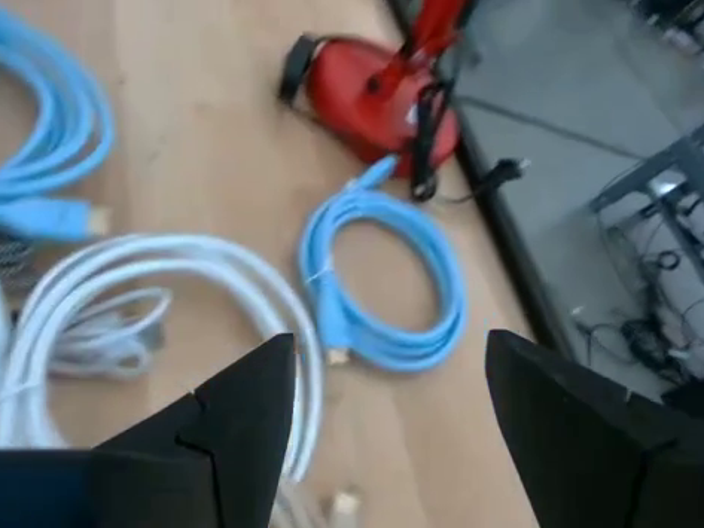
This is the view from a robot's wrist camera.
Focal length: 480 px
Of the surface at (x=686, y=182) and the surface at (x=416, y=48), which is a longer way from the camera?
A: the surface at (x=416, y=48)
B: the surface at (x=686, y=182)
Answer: B
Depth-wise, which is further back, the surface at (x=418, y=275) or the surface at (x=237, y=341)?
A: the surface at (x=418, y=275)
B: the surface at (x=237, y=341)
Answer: A
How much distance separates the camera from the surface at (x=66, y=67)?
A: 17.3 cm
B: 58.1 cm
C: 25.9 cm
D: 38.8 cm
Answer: C
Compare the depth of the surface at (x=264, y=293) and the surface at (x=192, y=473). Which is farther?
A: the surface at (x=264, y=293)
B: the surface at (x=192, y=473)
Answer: A
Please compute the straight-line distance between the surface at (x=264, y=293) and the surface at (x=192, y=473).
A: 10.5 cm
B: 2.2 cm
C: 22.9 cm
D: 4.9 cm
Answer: C
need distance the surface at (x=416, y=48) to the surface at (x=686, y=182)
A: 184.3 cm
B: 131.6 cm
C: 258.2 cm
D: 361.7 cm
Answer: C
